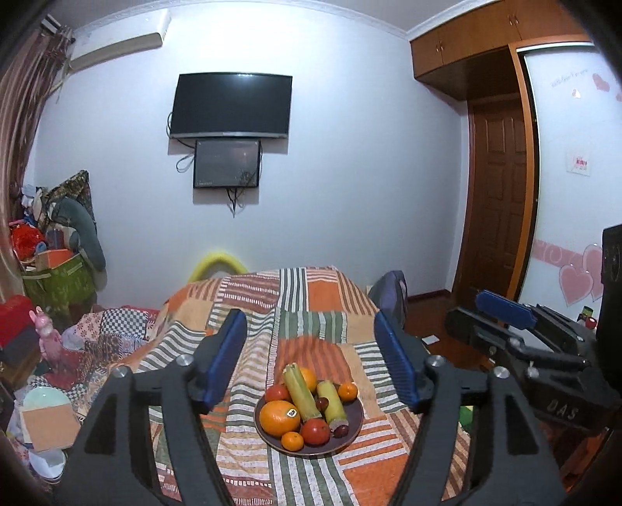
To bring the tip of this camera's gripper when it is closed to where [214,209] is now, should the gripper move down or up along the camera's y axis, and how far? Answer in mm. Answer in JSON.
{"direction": "up", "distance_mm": 286}

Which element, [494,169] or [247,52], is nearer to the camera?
[247,52]

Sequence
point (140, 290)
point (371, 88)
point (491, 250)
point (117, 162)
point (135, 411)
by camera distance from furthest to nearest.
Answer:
point (491, 250) → point (371, 88) → point (140, 290) → point (117, 162) → point (135, 411)

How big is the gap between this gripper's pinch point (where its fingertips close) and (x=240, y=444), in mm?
338

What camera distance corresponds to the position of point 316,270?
0.95m

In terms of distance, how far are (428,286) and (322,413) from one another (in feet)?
6.77

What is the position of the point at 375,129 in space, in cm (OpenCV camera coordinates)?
(45.5, -87.8, 152.1)

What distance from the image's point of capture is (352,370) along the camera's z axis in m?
0.48

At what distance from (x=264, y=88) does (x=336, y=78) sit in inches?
20.91

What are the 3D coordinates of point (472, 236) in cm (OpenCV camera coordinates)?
(148.3, -13.6, 185.0)

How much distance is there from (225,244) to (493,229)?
2115 millimetres

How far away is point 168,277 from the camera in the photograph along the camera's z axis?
1.35 metres

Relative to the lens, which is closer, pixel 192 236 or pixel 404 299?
pixel 192 236

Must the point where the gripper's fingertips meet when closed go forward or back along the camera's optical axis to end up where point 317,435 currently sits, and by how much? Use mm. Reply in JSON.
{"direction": "forward", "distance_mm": 153}

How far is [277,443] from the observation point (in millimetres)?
287

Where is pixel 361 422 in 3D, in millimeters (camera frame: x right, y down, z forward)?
(84, 290, 323)

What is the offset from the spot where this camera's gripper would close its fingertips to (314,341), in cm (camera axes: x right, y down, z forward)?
(0.6, 19.7, 45.8)

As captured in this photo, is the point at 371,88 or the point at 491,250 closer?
the point at 371,88

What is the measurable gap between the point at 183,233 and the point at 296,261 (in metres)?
0.76

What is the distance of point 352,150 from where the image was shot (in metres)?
1.52

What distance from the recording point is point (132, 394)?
5.7cm

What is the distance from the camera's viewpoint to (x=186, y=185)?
49.44 inches

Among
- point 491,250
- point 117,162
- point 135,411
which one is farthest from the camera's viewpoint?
point 491,250

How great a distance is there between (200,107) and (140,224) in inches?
31.59

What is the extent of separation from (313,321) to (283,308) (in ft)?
0.34

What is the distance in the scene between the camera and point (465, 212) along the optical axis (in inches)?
75.22

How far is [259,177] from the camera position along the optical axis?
1386mm
